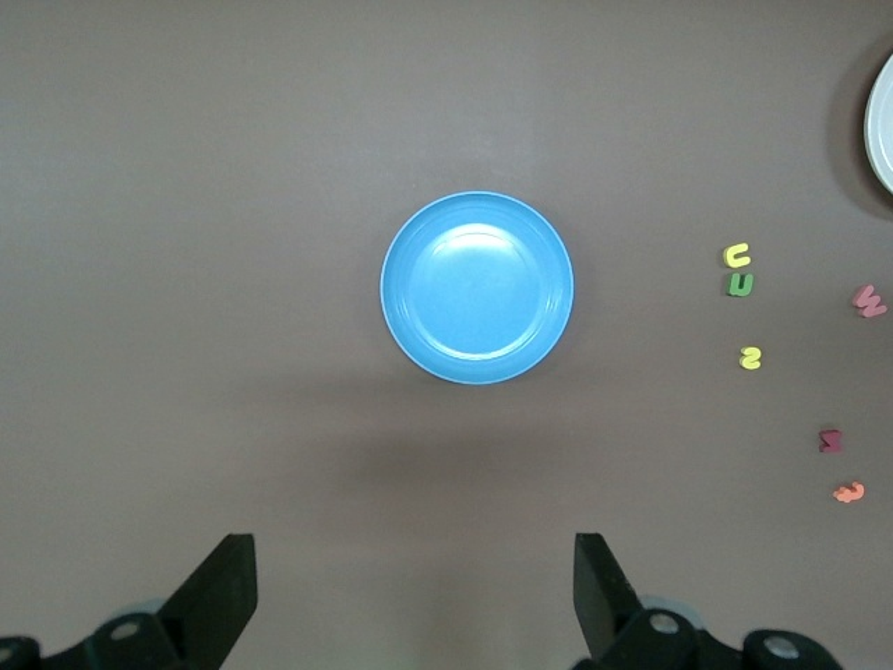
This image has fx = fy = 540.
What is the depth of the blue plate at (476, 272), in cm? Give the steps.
Actual size ≈ 19.6 cm
Edges: (477, 191), (477, 383)
Size in pixels = 383 − 191 = 192 px
Depth = focal length × actual size ÷ size in pixels = 540 × 19.6 ÷ 192 = 55.1 cm
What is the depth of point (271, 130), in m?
0.548
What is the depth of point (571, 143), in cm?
55.4
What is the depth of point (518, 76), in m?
0.543
